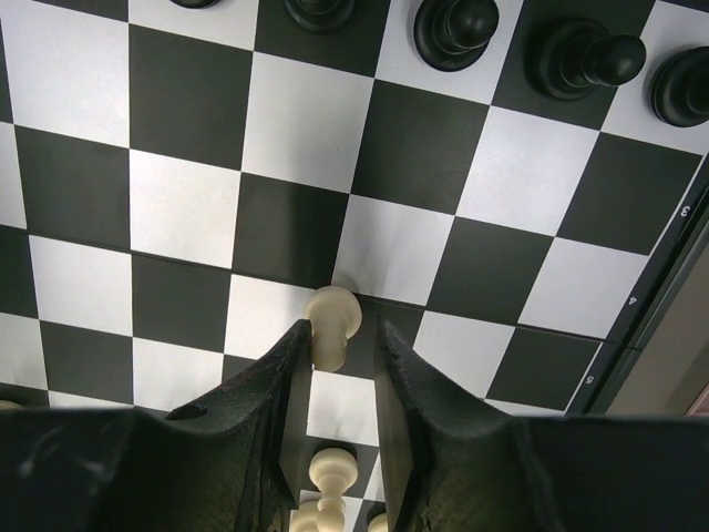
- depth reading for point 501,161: 5.4 inches.
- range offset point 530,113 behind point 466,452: 3.4 inches.
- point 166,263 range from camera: 6.0 inches.
